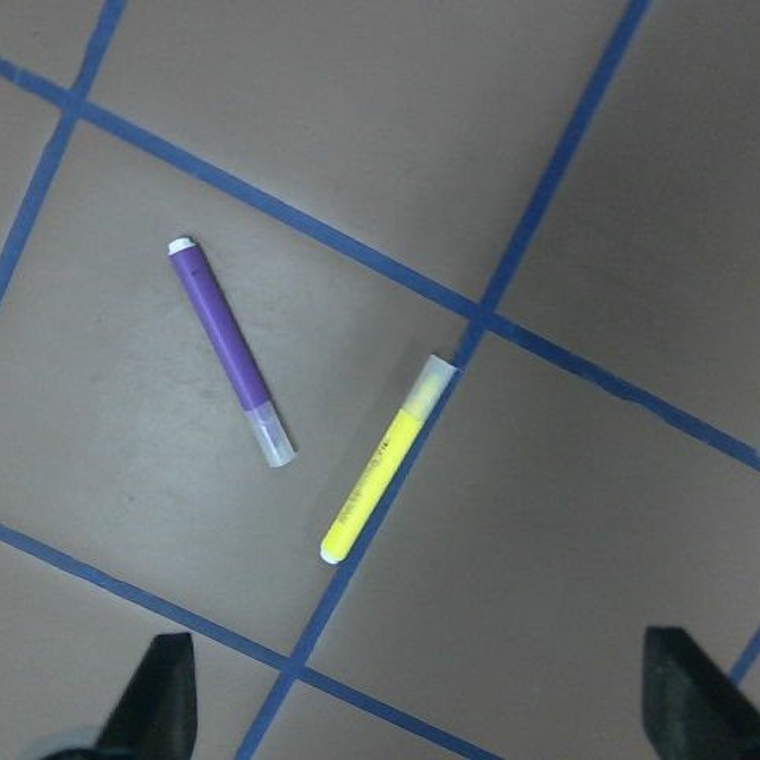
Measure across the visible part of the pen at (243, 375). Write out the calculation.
True size: about 13.2 cm
Edge pixels: (177, 238), (286, 463)
Size in the image = sqrt((286 - 177)^2 + (463 - 238)^2) = 250 px
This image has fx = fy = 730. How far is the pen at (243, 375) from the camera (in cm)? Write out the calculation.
Distance = focal length * true size / size in the image = 730 * 13.2 / 250 = 38.5 cm
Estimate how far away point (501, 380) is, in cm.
39.5
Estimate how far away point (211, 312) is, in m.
0.382
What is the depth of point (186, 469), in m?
0.404
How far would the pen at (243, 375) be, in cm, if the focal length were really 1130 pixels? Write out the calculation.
Distance = focal length * true size / size in the image = 1130 * 13.2 / 250 = 59.7 cm
